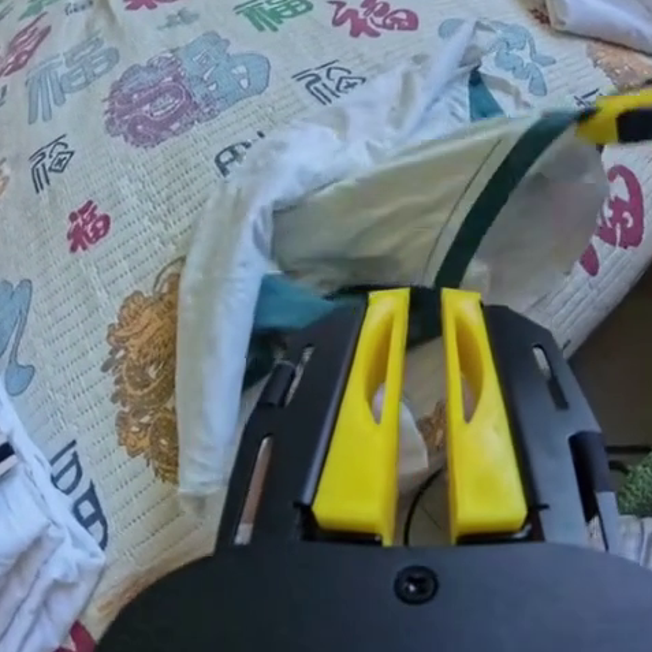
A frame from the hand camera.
does the point at 144,99 exceed 20 centimetres in distance from the camera
Return a boolean.
=> true
Along the viewing direction, how far away is the point at 617,168? [centimetres] No need to be exact.
=> I'd estimate 42 centimetres.
Taking depth into account, what's the distance between the point at 144,99 and the point at 148,274? [centimetres] No need to be exact.
=> I'd say 28 centimetres.
Depth reading at the point at 160,353? [centimetres] No need to be exact.
=> I'd estimate 38 centimetres.
Camera distance of the point at 168,301? [centimetres] No need to be exact.
=> 39 centimetres.
Estimate the distance from the camera to the point at 617,69. [centimetres] No need to be exact.
=> It's 49 centimetres away.
Tell me the distance from the viewpoint to the point at 174,286. [centimetres] No need to be exact.
=> The camera is 40 centimetres from the point at 174,286.
The point at 148,274 — depth? [centimetres] No need to be exact.
=> The point at 148,274 sits about 40 centimetres away.
